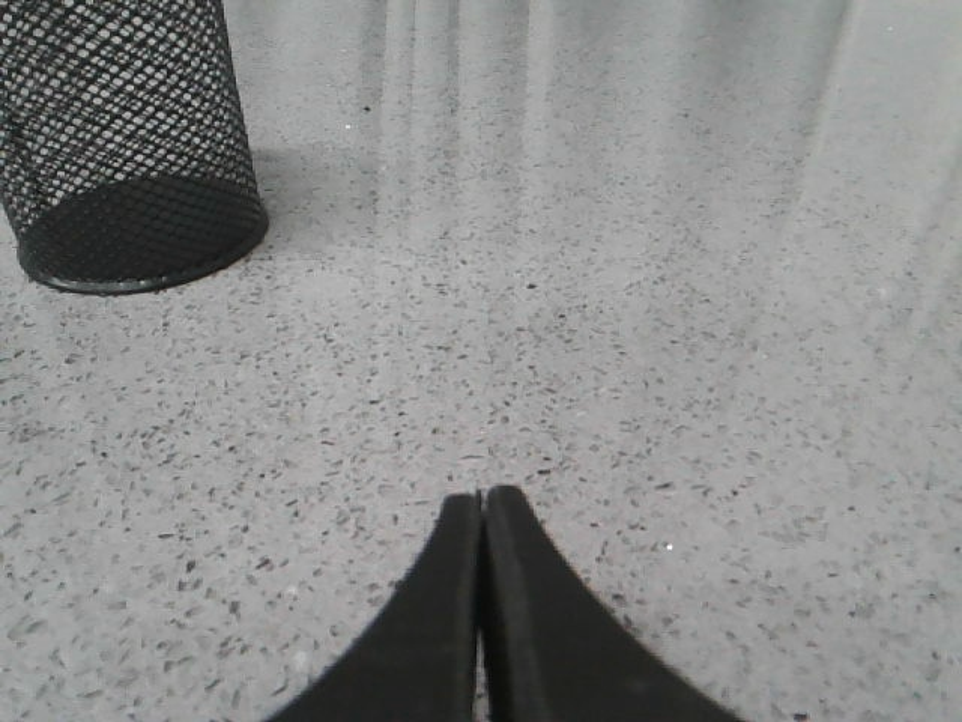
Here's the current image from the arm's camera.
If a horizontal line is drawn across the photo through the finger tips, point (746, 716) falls below it.
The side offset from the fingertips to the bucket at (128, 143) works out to 0.108 m to the left.
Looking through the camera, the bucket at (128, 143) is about 0.226 m away.
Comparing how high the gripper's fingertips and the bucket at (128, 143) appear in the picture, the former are lower.
